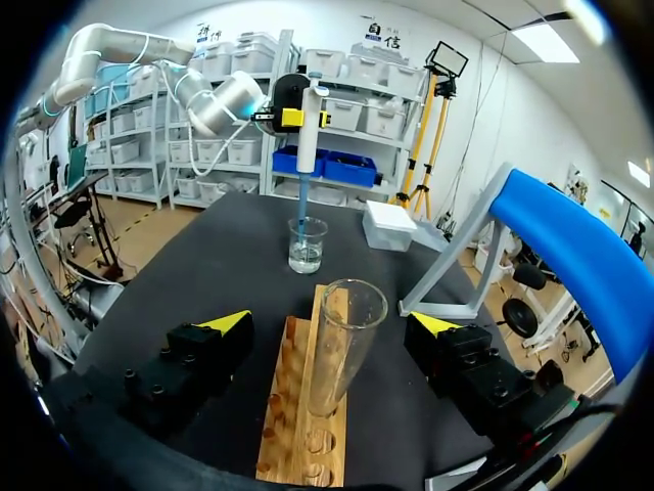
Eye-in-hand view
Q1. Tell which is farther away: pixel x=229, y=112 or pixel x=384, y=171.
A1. Pixel x=384, y=171

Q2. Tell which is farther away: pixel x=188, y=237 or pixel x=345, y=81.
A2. Pixel x=345, y=81

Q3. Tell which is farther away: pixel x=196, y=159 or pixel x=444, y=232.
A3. Pixel x=444, y=232

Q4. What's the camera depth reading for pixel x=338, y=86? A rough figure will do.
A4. 1.5 metres

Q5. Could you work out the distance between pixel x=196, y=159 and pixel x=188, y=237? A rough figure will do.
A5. 1.9 metres

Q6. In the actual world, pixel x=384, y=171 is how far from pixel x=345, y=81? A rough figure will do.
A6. 1.1 metres

